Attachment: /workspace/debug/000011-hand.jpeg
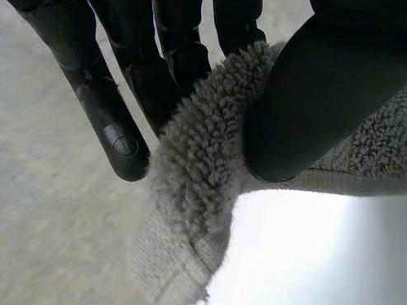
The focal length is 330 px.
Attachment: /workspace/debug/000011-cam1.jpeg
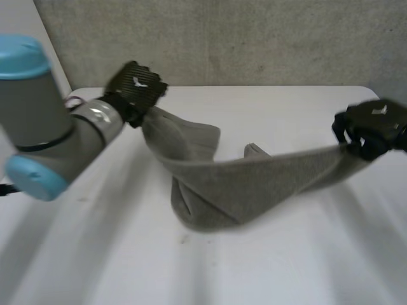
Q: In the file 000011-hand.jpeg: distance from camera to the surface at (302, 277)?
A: 37.5 cm
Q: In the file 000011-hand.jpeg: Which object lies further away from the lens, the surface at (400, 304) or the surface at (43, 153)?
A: The surface at (43, 153)
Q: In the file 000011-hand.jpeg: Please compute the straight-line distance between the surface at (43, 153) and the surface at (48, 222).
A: 11.5 cm
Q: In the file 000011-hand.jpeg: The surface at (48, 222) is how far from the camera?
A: 54.3 cm
